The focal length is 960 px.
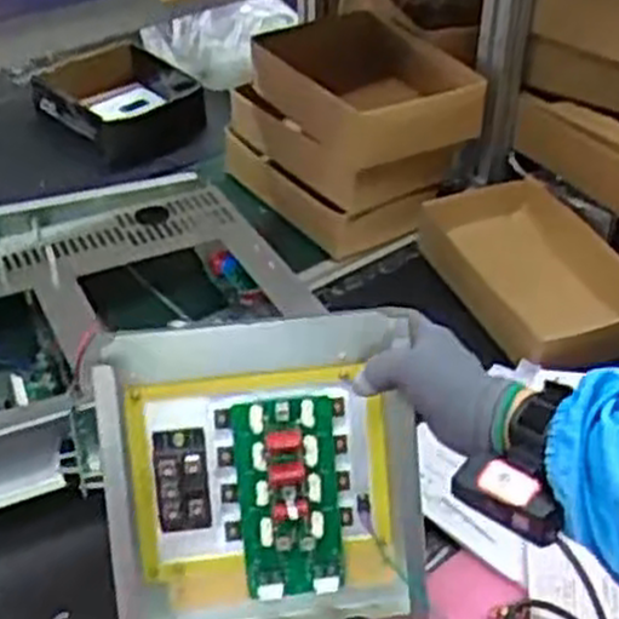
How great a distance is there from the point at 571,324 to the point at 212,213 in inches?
17.93

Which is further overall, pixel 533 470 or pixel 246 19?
pixel 246 19

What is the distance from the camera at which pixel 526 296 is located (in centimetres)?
114.2

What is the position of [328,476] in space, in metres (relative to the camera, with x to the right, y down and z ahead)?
(0.015, 0.130, 0.745)

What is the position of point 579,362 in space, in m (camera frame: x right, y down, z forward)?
(0.268, 0.053, 0.939)

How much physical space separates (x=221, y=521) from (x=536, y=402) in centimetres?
27.4

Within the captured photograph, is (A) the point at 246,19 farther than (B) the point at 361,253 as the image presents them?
Yes

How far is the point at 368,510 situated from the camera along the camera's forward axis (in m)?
0.751

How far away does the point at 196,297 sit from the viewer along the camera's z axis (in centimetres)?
103.7

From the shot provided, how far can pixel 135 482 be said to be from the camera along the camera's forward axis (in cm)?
73.5

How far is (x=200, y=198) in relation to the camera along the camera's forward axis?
3.601 ft

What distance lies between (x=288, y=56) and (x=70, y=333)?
1.324 feet

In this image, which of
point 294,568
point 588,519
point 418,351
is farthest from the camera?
point 294,568

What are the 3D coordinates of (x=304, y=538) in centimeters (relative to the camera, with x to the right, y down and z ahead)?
(-0.4, 17.7, 74.2)

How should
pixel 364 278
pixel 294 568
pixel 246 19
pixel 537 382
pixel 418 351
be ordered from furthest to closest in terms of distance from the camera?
1. pixel 246 19
2. pixel 364 278
3. pixel 537 382
4. pixel 294 568
5. pixel 418 351

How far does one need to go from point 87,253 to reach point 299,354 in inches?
14.54

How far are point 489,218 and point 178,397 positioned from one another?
0.527 metres

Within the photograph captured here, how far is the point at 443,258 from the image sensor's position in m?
1.093

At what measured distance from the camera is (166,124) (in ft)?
4.104

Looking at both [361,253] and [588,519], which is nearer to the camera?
[588,519]

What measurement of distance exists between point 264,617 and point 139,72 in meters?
0.871

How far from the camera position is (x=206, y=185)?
3.662 ft

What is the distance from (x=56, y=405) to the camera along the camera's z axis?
82.0 cm
